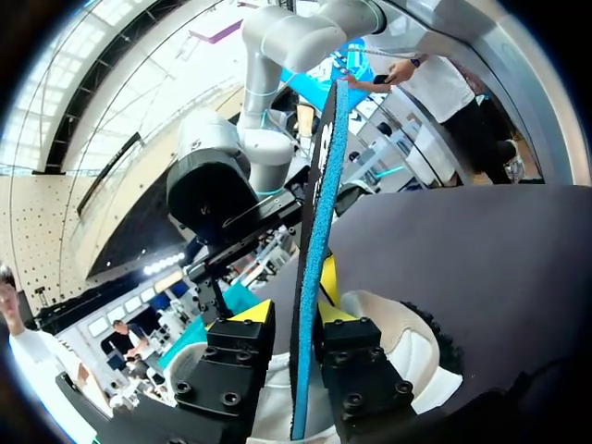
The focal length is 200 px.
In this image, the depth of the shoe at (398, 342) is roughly 0.08 meters.
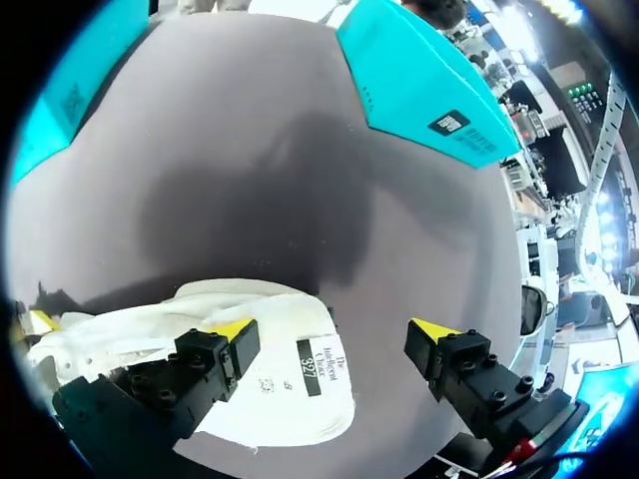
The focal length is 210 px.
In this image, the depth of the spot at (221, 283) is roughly 0.14 meters.
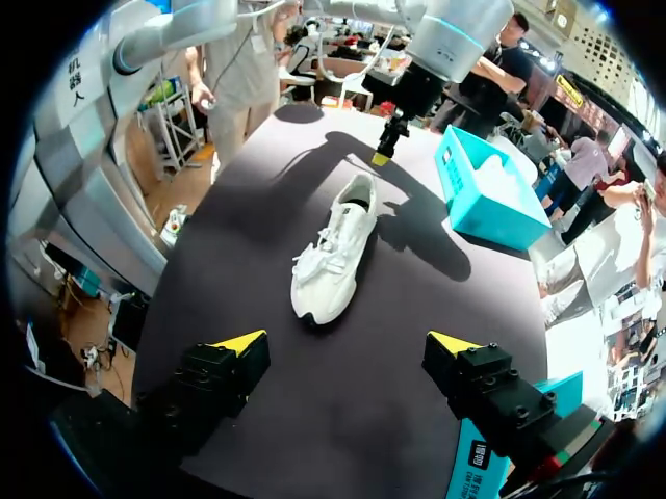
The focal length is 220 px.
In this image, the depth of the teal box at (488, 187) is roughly 0.58 meters.
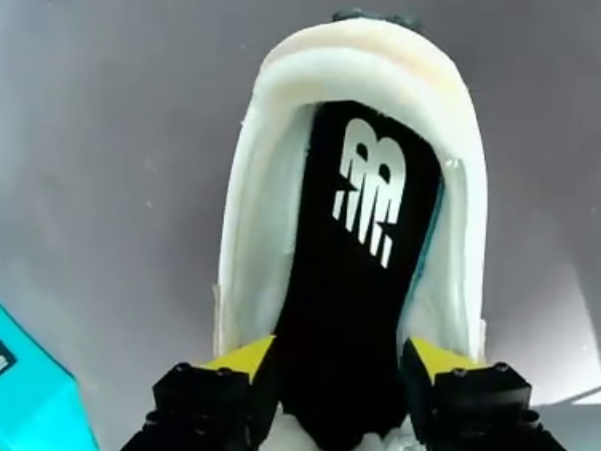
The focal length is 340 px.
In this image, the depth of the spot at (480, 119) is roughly 0.15 meters.
